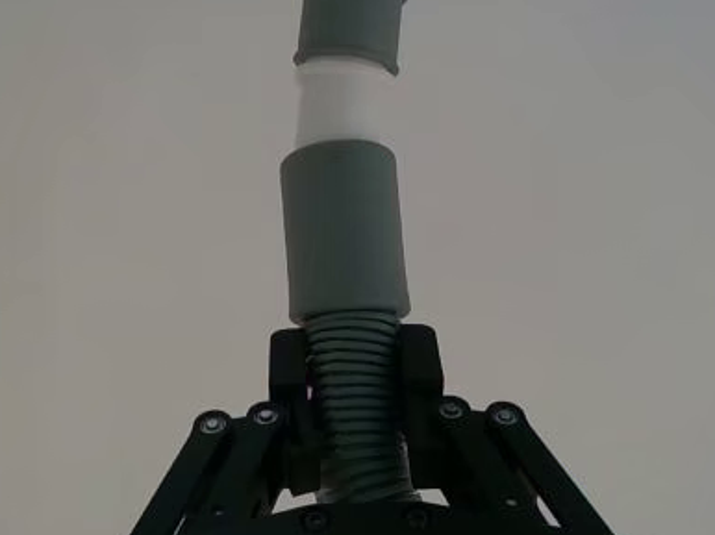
(1) Exceeds 2 inches in width: the grey cuff?
Solution: No
(2) Camera distance of the grey cuff? No need to be exact.
Solution: 7 inches
(3) Guess how far the ribs is from the lens. No need to be exact.
Solution: 6 inches
